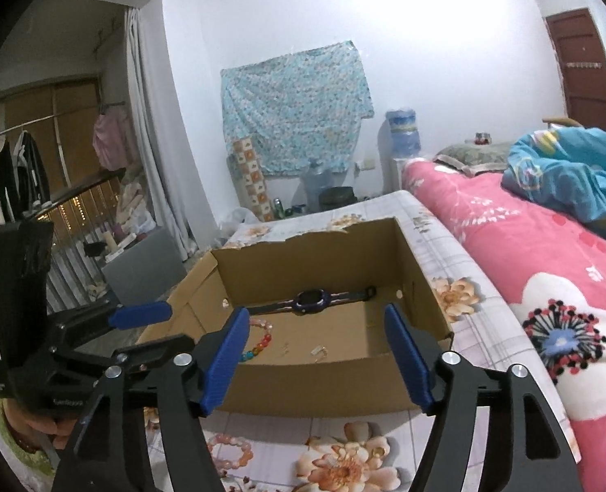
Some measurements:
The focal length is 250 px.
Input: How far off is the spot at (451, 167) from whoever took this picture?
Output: 71.4 centimetres
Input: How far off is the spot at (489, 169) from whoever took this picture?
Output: 60.6 centimetres
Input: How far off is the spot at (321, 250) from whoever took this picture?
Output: 36.1 centimetres
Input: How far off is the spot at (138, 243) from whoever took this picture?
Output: 135.7 centimetres
